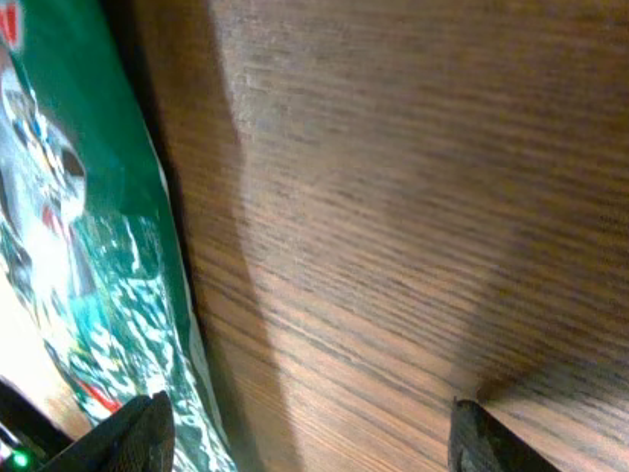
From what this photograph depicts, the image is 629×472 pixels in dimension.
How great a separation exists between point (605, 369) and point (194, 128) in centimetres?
8.4

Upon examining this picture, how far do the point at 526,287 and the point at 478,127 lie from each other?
2.6 centimetres

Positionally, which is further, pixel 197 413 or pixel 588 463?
pixel 197 413

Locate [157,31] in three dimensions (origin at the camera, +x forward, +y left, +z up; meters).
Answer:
(0.091, 0.029, 0.038)

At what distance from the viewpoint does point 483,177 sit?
69 mm

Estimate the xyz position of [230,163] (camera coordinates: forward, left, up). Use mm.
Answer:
(99, 17, 14)

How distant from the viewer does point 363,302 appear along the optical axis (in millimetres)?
99

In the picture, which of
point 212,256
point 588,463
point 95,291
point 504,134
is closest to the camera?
point 504,134

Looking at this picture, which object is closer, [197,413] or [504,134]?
[504,134]

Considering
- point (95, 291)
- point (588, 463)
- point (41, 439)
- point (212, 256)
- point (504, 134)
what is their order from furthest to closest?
point (41, 439)
point (95, 291)
point (212, 256)
point (588, 463)
point (504, 134)

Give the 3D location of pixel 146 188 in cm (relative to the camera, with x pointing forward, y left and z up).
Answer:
(11.2, 3.8, 1.1)

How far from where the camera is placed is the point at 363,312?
0.100 metres

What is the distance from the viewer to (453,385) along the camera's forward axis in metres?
0.096

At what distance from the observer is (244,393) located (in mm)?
157

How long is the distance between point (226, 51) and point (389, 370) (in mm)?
71

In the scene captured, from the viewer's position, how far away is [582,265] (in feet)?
0.223

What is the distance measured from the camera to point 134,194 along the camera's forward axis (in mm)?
113

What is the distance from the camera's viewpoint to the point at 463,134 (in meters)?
0.068

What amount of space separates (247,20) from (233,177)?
3.2 cm

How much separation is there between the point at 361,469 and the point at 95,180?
104 millimetres

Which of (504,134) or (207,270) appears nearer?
(504,134)

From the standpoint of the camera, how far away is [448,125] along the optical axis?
69mm

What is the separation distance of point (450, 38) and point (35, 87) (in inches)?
3.52
